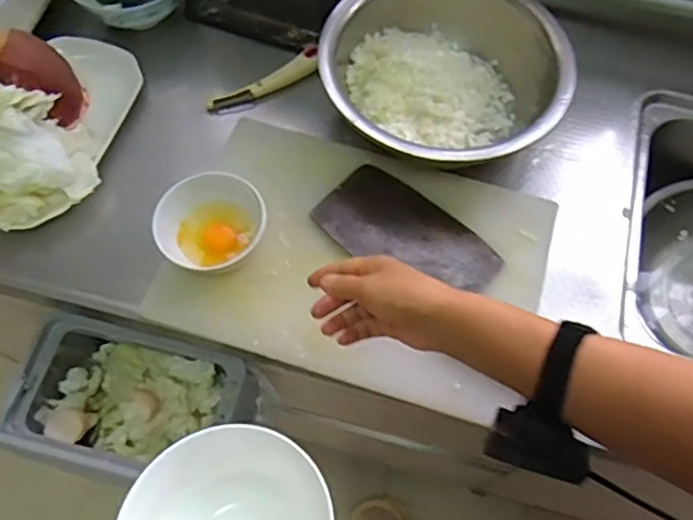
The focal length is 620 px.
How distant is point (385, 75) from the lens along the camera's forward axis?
77.5 cm

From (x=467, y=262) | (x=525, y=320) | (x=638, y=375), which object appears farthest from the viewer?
(x=467, y=262)

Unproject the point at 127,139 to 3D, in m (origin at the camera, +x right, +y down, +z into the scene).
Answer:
(-0.285, -0.158, 0.836)

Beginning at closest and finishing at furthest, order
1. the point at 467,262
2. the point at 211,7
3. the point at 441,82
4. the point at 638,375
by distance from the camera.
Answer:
the point at 638,375 → the point at 467,262 → the point at 441,82 → the point at 211,7

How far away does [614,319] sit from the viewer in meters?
0.673

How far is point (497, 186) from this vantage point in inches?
29.68

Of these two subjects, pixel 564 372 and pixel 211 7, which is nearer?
pixel 564 372

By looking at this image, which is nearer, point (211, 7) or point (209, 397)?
point (209, 397)

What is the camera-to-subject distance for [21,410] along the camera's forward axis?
793 mm

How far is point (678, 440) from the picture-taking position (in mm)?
383

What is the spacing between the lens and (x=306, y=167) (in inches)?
29.59

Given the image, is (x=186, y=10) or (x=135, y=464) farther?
(x=186, y=10)

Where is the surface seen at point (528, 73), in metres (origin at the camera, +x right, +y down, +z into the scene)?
(0.240, -0.245, 0.798)

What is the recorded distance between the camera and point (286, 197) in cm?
73.7

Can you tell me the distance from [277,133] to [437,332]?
1.248 feet

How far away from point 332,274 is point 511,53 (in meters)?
0.450

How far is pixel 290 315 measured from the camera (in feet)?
2.235

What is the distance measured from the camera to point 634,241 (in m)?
0.720

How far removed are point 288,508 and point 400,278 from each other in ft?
0.619

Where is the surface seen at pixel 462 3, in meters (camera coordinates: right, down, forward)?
(0.156, -0.344, 0.818)

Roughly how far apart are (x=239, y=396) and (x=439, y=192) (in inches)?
13.73

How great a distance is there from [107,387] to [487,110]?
2.036 feet

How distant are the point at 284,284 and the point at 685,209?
24.38 inches
